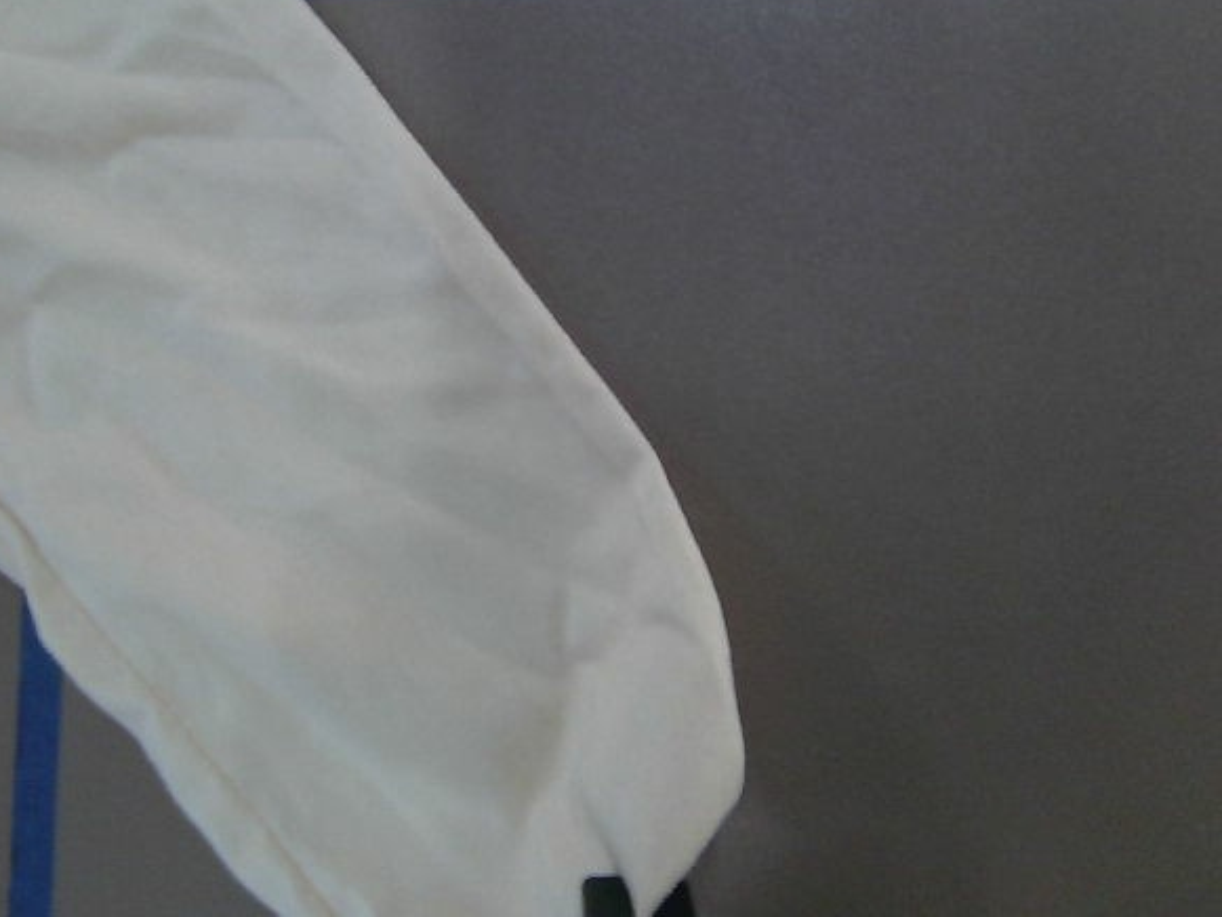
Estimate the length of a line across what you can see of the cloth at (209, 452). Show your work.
True span ≈ 11.7 cm
Edge pixels: (28, 594), (490, 235)
Span in pixels = sqrt((490 - 28)^2 + (594 - 235)^2) = 585 px
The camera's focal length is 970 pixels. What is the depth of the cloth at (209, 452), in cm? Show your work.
Distance from the camera = focal length * true span / span in pixels = 970 * 11.7 / 585 = 19.4 cm
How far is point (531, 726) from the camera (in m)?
0.177
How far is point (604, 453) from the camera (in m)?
0.179
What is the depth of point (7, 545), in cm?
19.7
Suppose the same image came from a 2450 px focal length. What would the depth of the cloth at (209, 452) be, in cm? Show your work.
Distance from the camera = focal length * true span / span in pixels = 2450 * 11.7 / 585 = 49.0 cm
